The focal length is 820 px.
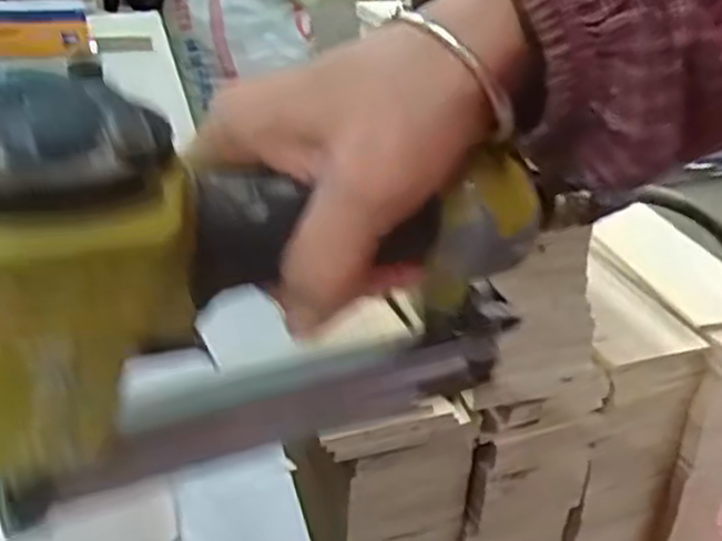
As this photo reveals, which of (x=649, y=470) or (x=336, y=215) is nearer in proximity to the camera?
(x=336, y=215)

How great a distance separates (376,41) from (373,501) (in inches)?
17.93

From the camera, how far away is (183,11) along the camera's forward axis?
1.98m

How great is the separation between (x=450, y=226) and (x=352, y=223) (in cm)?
5.6

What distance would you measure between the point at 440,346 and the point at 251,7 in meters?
1.83

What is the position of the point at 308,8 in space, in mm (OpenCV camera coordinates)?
(-138, -708, 2228)

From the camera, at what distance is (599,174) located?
28.5 centimetres

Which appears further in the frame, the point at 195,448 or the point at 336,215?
the point at 195,448

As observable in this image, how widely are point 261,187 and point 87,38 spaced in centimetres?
90.4

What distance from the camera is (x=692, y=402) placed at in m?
0.71

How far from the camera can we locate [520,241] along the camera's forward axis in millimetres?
286

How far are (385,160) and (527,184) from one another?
0.250 feet

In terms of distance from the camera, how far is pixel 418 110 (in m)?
0.23

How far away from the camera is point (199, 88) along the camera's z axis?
212.3 cm

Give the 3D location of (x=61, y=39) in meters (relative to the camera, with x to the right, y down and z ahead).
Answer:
(-0.363, -0.283, 1.033)

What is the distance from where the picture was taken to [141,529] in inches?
15.17

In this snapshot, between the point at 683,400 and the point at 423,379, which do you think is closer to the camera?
the point at 423,379

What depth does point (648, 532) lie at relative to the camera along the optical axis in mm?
775

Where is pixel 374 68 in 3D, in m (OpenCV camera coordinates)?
(0.004, -0.058, 0.236)

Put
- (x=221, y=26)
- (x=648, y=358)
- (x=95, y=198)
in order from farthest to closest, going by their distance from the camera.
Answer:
(x=221, y=26) > (x=648, y=358) > (x=95, y=198)

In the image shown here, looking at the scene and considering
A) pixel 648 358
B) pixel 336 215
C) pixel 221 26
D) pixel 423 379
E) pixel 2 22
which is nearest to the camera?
pixel 336 215

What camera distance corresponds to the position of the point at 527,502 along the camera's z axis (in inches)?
26.65

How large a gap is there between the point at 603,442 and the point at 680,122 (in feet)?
1.52
